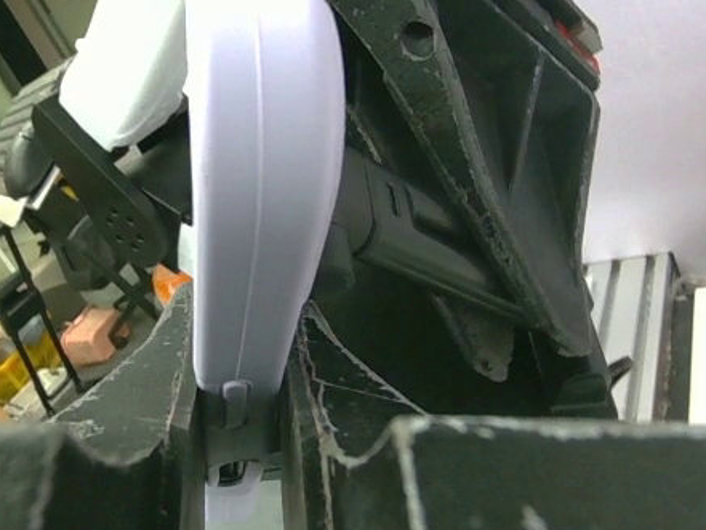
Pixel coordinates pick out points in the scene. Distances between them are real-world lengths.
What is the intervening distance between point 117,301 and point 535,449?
3.47m

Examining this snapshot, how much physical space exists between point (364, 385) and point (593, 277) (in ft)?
2.10

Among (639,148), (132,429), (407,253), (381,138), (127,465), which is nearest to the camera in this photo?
(127,465)

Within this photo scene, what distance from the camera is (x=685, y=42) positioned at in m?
0.56

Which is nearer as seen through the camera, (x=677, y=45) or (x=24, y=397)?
(x=677, y=45)

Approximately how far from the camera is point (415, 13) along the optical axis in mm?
157

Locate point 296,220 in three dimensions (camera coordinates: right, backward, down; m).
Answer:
(-0.006, -0.078, -0.005)

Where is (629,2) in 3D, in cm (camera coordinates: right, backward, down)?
(21.2, -55.4, -20.3)

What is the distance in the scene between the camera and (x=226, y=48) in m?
0.07

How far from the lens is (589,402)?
0.21 metres

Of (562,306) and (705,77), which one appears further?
(705,77)

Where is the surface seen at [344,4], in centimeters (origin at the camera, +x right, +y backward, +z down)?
(-0.2, -16.0, -6.1)

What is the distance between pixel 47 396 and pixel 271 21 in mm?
3079

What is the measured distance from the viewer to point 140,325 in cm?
320.4

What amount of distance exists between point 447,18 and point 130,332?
3.20 m

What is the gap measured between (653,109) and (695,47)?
0.06 metres

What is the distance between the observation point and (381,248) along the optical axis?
0.473ft

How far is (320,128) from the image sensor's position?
74mm

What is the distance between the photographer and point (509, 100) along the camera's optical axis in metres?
0.19

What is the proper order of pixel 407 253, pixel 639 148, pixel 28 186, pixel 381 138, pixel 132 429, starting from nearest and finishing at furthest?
pixel 132 429, pixel 407 253, pixel 381 138, pixel 28 186, pixel 639 148

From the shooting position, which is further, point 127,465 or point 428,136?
point 428,136

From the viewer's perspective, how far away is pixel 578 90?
19.8 cm
